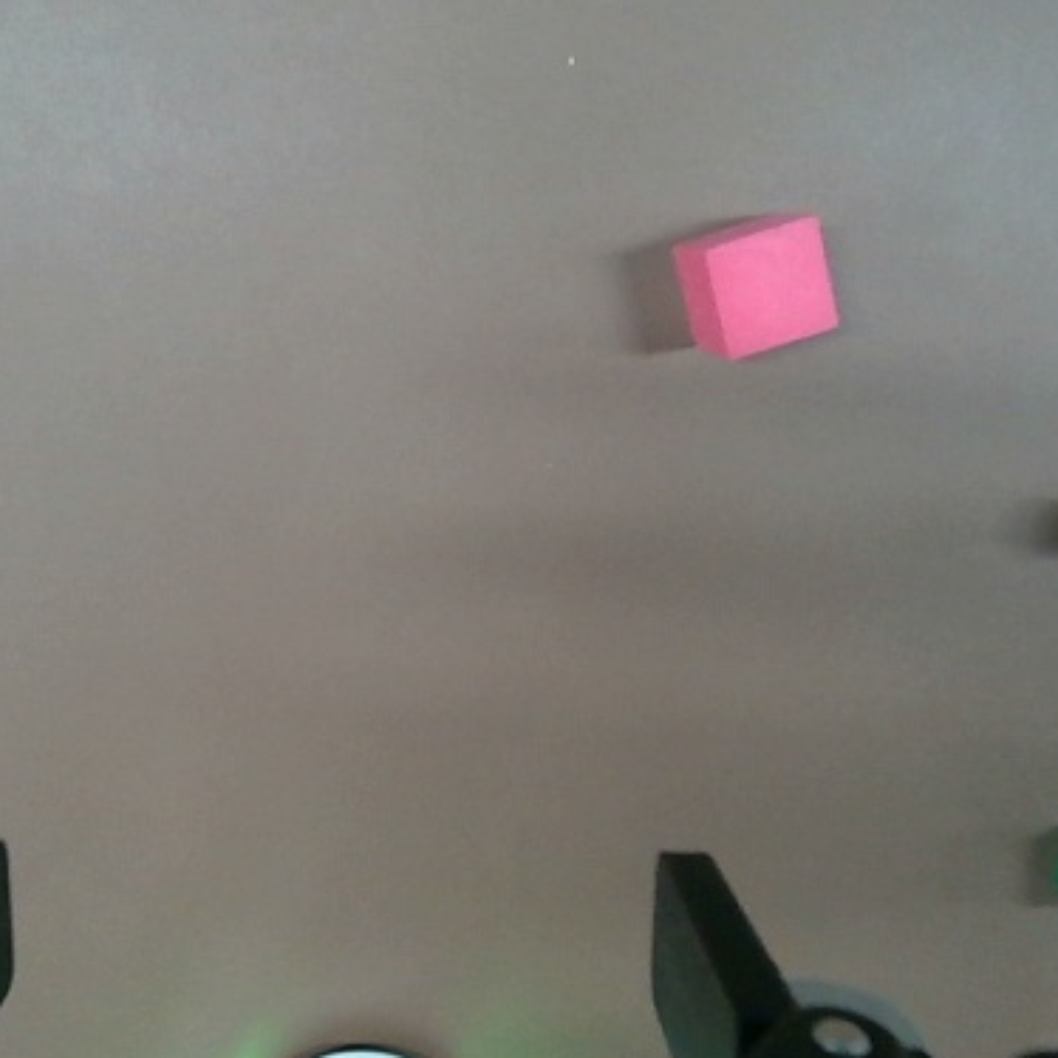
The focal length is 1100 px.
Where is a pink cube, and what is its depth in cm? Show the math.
Location: (753, 281)
Edge pixels: (685, 305), (827, 268)
Size in pixels = √((827 - 685)² + (305 - 268)²) = 147 px
Physical size ≈ 7.4 cm
Distance from the camera = focal length × physical size / size in pixels = 1100 × 7.4 / 147 = 55.4 cm
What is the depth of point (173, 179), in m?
0.595
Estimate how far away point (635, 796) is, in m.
0.695
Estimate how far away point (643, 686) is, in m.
0.676
